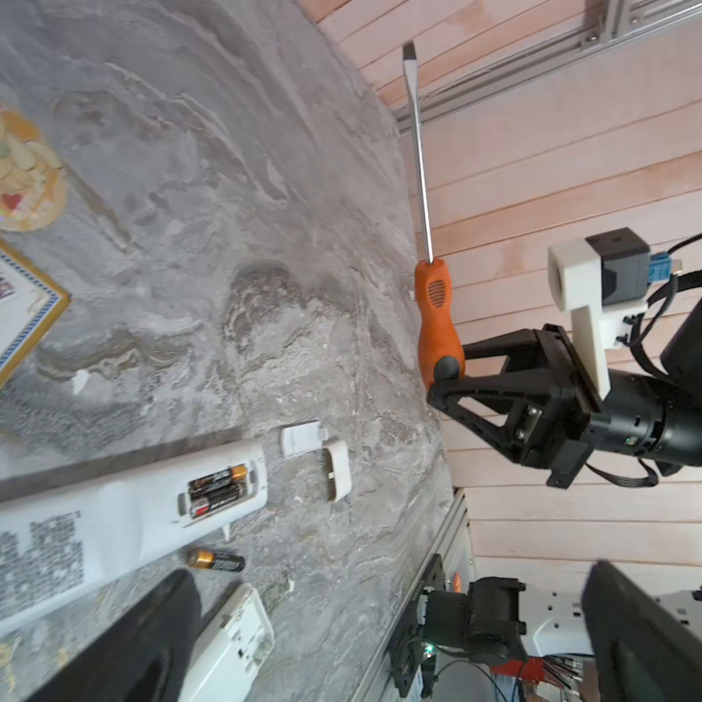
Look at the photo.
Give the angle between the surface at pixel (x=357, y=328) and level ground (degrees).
0°
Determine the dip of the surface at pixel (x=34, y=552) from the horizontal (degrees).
4°
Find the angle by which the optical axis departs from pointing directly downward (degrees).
61°
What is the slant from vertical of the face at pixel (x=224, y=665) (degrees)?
86°
